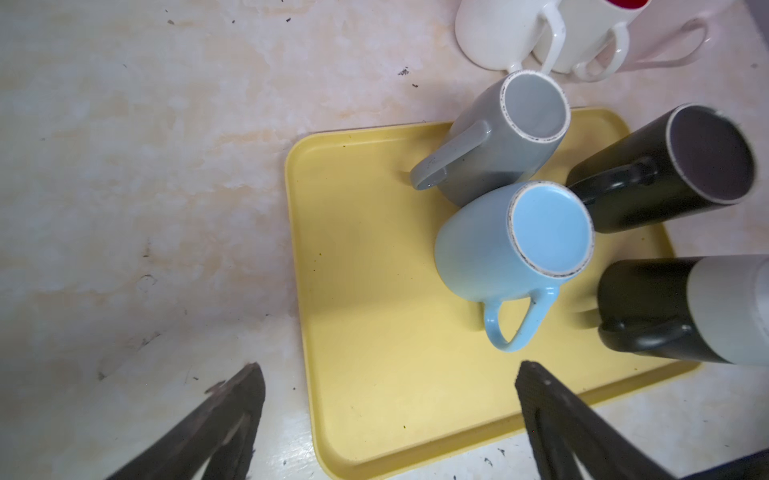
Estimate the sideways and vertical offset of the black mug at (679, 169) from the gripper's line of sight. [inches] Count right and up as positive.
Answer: +8.3, +1.5
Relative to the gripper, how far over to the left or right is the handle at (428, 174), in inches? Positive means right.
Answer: +1.3
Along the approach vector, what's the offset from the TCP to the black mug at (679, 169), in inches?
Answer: 5.1
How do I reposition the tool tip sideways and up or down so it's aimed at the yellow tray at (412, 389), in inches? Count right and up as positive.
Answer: +0.8, -4.9
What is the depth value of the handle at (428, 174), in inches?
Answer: 8.5
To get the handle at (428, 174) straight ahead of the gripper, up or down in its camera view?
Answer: up
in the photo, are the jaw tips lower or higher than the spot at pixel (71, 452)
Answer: higher
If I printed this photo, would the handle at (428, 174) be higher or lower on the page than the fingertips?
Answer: higher
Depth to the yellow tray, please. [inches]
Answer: 8.9
